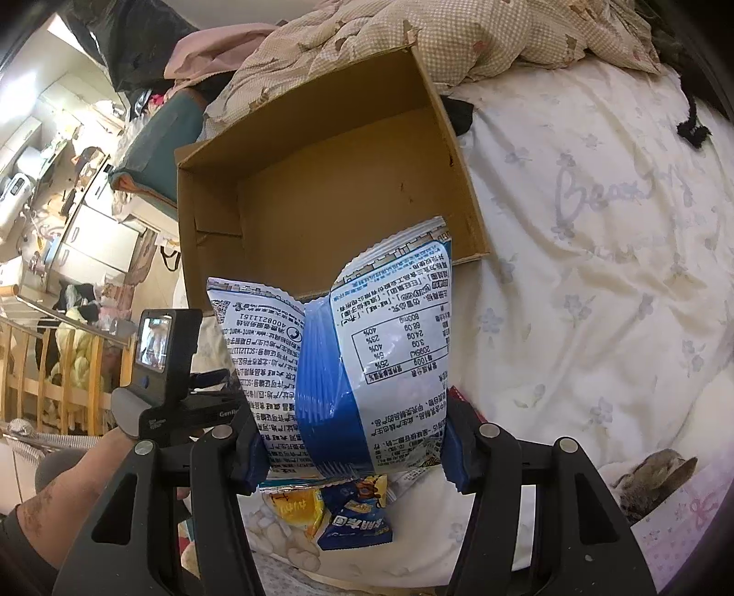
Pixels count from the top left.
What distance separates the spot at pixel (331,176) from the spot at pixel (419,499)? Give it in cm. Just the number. 33.1
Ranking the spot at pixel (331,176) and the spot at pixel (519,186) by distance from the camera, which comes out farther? spot at pixel (331,176)
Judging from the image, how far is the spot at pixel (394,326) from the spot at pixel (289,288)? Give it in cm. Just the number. 25.7
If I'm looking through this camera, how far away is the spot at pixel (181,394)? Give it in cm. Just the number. 18.5
